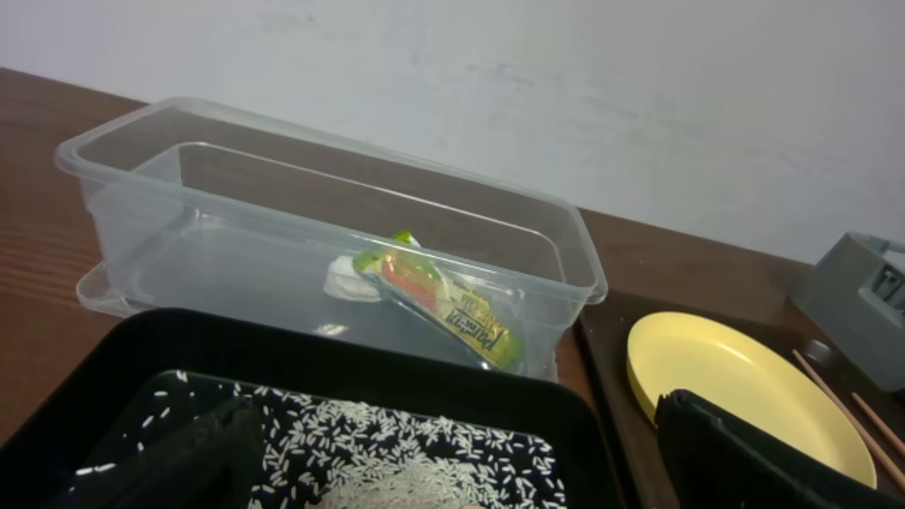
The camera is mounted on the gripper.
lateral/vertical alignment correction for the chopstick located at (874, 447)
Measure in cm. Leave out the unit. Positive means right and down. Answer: [33.7, 22.8]
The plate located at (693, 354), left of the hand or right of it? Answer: right
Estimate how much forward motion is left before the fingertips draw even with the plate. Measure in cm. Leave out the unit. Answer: 25.7
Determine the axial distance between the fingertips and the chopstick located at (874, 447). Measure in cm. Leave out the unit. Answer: 19.1
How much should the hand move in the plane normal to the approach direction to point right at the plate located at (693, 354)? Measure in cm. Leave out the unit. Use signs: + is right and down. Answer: [21.2, 18.6]
